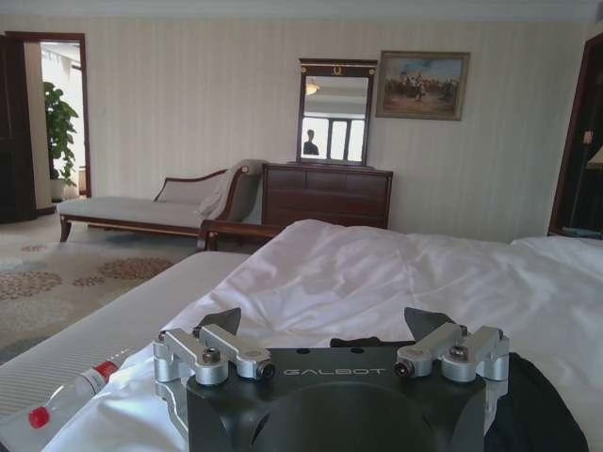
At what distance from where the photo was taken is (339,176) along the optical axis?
10.752ft

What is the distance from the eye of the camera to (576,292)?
3.305ft

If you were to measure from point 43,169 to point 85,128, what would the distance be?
3.465 feet

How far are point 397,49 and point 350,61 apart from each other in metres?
0.453

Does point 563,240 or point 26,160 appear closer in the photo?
point 563,240

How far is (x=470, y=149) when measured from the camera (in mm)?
3525

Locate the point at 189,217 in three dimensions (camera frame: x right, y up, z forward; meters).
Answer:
(-1.016, 0.114, 3.320)

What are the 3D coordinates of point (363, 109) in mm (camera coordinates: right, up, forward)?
(576, 1168, 3574)

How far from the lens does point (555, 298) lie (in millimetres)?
953

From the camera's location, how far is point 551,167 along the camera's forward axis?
3446 mm

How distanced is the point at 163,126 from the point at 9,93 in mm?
1711

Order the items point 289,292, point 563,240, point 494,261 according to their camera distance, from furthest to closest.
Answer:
point 563,240, point 494,261, point 289,292

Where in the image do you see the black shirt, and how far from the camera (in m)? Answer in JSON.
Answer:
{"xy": [542, 410], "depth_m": 0.479}

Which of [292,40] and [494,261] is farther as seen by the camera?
[292,40]

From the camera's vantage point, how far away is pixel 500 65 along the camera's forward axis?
11.027ft

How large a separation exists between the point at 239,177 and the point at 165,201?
121.3cm

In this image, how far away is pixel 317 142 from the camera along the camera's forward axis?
369.4 cm

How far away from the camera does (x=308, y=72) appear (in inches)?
139.98
